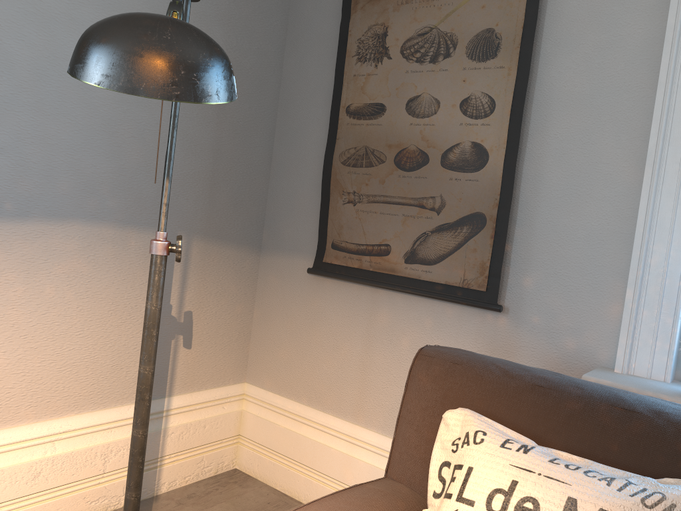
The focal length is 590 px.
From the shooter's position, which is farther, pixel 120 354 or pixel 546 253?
pixel 120 354

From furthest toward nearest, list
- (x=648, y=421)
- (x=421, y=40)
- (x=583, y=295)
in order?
(x=421, y=40) > (x=583, y=295) > (x=648, y=421)

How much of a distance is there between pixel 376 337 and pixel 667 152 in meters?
1.09

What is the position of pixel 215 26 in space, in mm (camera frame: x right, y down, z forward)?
(-460, -825, 2166)

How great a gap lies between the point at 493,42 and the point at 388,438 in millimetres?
1372

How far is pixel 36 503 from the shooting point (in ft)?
6.01

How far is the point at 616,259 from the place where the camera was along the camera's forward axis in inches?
65.1

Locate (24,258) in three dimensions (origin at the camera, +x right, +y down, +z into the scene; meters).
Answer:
(-0.93, 0.02, 1.74)

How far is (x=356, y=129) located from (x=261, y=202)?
546mm

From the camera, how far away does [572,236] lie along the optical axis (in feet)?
5.67

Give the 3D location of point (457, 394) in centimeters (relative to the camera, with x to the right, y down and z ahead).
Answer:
(25, 31, 127)

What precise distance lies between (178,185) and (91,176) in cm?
33

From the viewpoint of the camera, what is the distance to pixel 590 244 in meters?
1.70

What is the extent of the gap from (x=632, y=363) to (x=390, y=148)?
3.36 ft

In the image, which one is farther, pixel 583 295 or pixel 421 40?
pixel 421 40

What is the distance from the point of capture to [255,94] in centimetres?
236

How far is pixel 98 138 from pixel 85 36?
1.49 meters

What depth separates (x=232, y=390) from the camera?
246cm

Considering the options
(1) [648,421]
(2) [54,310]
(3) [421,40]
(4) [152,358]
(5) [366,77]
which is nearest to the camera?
(1) [648,421]

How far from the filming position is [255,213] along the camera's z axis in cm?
245

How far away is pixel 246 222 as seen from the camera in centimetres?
242

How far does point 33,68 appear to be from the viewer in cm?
169

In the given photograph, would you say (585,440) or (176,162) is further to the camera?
(176,162)
